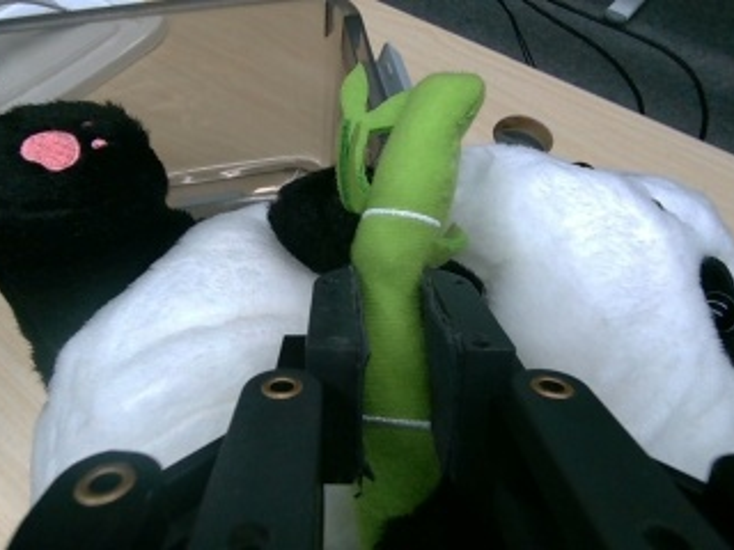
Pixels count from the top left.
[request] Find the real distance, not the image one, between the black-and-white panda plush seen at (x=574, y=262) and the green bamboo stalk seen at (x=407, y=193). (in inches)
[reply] Close to 1.3 inches.
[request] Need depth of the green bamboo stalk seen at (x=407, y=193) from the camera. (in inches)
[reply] Depth: 3.7 inches.
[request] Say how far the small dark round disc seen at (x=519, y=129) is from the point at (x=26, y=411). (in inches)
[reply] Approximately 16.9 inches.
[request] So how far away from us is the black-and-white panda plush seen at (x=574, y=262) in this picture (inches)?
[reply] It's roughly 3.7 inches from the lens.
